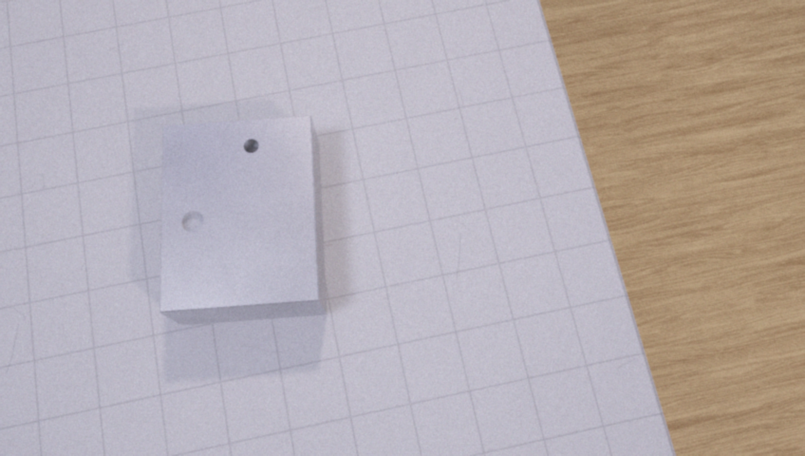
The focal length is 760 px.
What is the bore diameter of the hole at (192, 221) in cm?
approximately 0.9 centimetres
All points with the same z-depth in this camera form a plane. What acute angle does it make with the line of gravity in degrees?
approximately 74 degrees
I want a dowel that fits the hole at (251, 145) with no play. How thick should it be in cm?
approximately 0.6 centimetres
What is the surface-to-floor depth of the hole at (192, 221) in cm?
approximately 0.3 centimetres
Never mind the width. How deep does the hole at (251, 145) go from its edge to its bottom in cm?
approximately 0.8 centimetres
